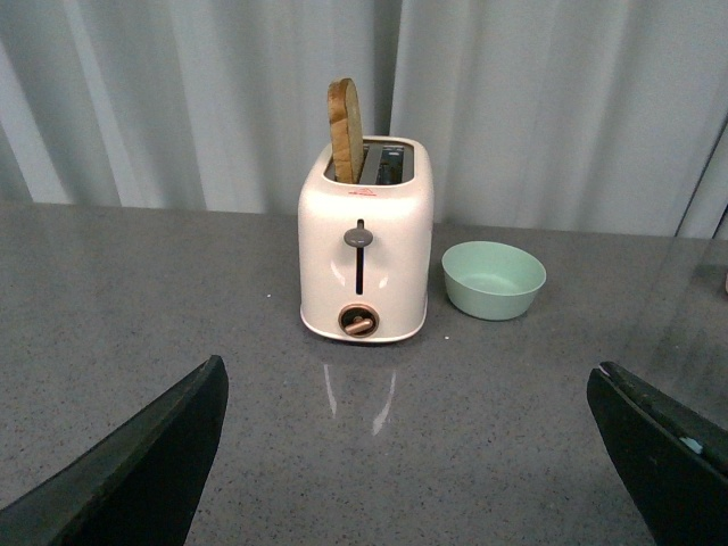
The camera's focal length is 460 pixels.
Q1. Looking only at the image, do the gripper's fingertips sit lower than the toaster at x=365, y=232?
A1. Yes.

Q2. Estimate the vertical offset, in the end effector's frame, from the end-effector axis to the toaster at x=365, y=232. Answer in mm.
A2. Move 84 millimeters down.

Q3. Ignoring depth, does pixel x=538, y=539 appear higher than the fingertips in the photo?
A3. No.

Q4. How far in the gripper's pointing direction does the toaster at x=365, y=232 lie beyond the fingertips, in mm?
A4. Estimated 265 millimeters.

